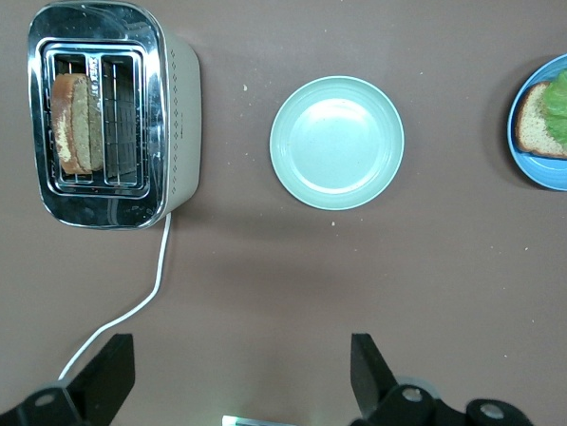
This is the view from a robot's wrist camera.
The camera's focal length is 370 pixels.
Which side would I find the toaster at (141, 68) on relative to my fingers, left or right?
left
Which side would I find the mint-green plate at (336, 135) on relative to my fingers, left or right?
right
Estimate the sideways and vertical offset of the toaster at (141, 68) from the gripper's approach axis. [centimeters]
left 12.4cm, up 18.3cm
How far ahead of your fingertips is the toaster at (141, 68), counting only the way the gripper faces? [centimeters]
24.1cm
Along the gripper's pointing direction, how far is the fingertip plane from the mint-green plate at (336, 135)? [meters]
0.410m
